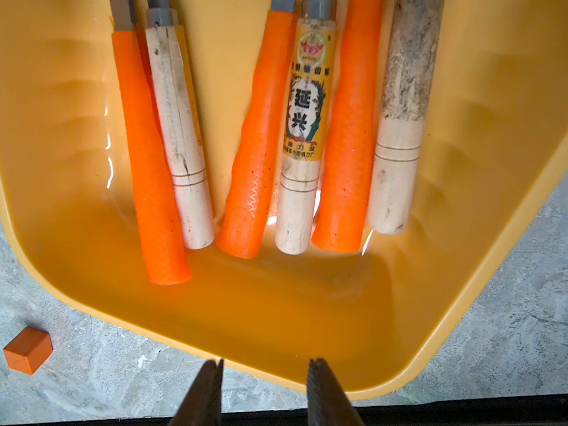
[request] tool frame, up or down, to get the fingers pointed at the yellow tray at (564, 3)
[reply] up
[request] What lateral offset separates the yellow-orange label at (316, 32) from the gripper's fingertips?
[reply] right 0.026 metres
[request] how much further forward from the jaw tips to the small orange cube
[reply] 0.161 metres
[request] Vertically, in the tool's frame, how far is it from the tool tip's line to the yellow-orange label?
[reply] up 0.089 metres
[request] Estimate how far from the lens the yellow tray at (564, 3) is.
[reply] 0.117 metres
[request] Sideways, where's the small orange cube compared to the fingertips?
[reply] left 0.245 metres
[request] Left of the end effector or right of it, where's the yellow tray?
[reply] right
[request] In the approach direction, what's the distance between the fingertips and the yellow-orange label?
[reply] 0.105 metres
